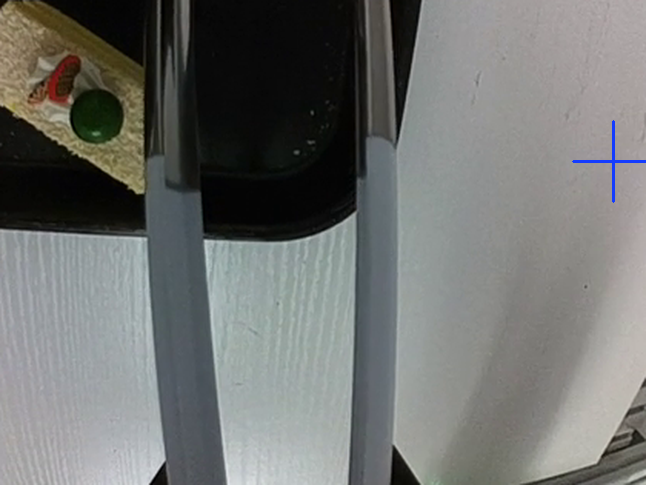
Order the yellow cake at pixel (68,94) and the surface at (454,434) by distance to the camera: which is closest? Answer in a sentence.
The yellow cake at pixel (68,94) is closer.
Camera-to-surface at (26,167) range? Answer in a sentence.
The surface at (26,167) sits about 16.3 cm away.
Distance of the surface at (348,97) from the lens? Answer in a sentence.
That's 18.0 cm.
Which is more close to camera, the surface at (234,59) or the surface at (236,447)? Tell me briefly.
Looks like the surface at (234,59).
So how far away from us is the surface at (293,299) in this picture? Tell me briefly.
About 21.4 cm.
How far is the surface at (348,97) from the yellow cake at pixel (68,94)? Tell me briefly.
Around 9.5 cm.
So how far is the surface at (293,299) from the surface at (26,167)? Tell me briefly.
About 11.5 cm, straight-line.
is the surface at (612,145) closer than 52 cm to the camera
Yep
